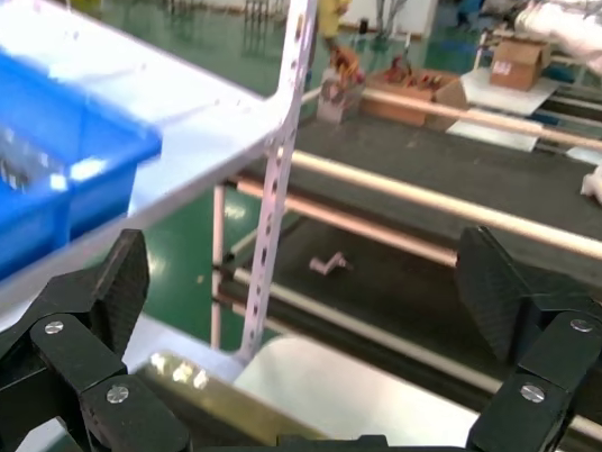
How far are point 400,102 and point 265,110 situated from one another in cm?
125.6

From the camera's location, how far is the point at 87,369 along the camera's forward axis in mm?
91

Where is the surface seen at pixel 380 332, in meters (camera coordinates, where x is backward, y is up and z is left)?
(-1.462, -0.313, -0.230)

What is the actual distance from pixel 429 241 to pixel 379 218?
0.399 feet

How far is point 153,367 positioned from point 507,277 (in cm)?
48.1

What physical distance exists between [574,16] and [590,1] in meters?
0.118

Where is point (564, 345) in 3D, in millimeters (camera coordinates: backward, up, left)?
(-102, -24, -53)

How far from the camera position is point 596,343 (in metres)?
0.103

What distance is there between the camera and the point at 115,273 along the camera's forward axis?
12.7 centimetres

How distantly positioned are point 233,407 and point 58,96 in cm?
34.0

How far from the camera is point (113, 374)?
0.295 ft

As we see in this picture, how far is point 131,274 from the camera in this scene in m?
0.139

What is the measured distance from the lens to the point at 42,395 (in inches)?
3.94

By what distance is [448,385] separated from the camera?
1.413 meters

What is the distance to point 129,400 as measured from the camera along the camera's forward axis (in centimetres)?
8.3

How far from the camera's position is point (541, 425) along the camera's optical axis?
0.265 ft

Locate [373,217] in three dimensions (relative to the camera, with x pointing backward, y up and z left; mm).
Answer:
(-1138, 20, -164)
